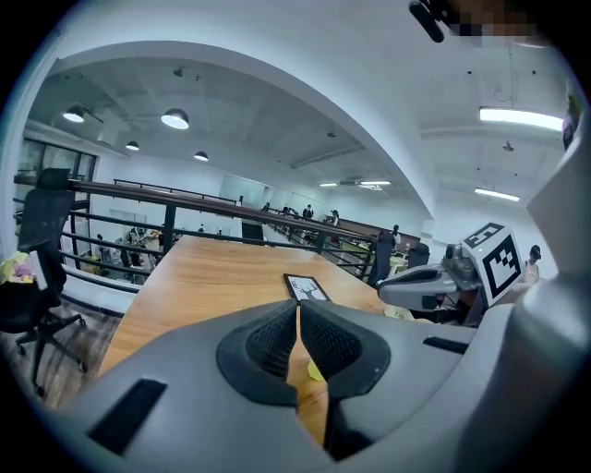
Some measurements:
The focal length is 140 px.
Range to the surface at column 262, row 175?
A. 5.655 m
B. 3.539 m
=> A.
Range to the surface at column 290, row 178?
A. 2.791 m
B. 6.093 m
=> B.
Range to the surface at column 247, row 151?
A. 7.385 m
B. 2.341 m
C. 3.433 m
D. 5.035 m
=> D.
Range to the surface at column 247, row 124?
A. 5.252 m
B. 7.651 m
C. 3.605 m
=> C.
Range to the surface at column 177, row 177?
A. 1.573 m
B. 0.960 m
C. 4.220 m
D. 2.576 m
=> C.
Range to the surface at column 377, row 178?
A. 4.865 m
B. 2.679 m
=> A.
